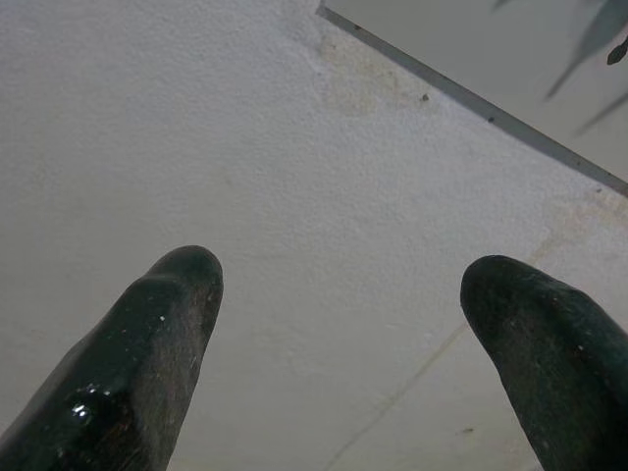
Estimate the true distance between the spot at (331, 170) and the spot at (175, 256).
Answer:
24.2 cm
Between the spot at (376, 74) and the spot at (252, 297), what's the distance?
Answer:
24.3 cm
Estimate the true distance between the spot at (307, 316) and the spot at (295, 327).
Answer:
2.1 cm
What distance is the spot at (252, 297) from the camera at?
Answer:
40.7 cm
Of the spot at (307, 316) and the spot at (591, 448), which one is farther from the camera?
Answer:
The spot at (307, 316)
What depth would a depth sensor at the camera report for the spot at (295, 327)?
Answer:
43.1 cm
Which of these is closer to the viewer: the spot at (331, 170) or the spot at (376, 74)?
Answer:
The spot at (376, 74)
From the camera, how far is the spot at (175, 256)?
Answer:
9.3 cm
